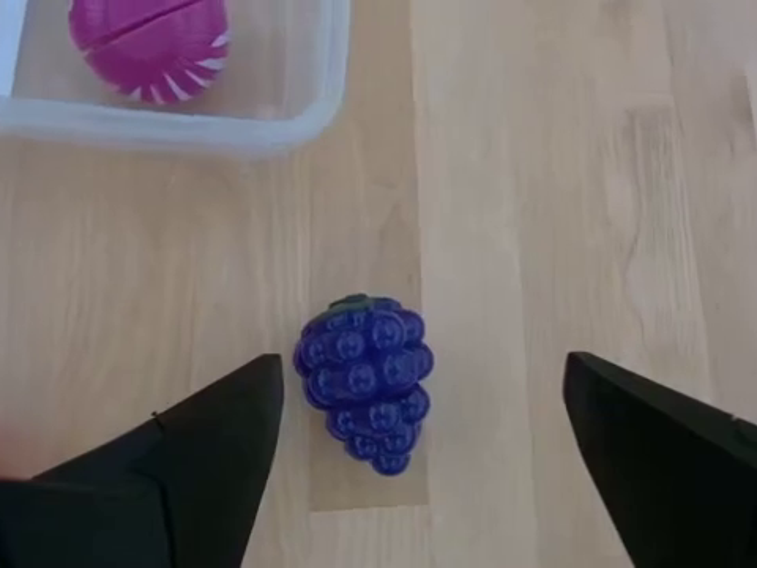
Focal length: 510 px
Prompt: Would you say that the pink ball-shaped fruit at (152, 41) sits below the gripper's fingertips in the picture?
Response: no

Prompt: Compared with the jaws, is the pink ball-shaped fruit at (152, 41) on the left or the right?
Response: left

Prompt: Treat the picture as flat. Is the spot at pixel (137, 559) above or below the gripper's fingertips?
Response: below

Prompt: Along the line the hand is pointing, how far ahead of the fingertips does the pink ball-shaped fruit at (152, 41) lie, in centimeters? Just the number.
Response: 9.8

